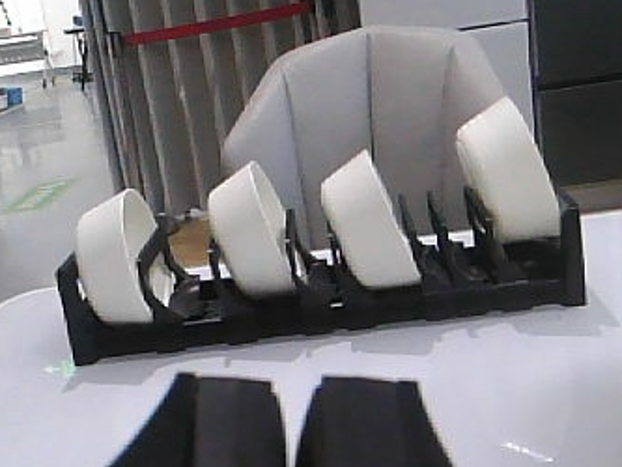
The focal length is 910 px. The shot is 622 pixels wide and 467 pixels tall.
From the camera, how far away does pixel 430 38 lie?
5.037 feet

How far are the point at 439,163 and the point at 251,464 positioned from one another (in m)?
1.425

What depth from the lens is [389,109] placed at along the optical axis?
5.114 feet

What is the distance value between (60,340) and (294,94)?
0.861 meters

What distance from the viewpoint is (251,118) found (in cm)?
151.6

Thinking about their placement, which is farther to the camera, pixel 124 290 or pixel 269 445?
pixel 124 290

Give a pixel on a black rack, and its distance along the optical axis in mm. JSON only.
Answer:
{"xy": [329, 299], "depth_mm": 726}

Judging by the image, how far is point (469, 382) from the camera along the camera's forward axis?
0.606m

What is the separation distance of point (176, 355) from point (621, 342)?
328mm

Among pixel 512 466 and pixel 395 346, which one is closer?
pixel 512 466

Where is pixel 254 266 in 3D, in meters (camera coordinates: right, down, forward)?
(-0.044, 0.026, 0.716)

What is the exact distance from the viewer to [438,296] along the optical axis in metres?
0.702

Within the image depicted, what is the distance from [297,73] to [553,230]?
921 millimetres

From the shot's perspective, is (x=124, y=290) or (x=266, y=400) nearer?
(x=266, y=400)

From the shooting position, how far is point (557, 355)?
0.629 metres

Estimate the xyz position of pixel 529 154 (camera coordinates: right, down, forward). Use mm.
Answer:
(164, -59, 691)

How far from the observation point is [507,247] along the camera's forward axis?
72.6cm

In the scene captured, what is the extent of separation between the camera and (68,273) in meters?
0.716
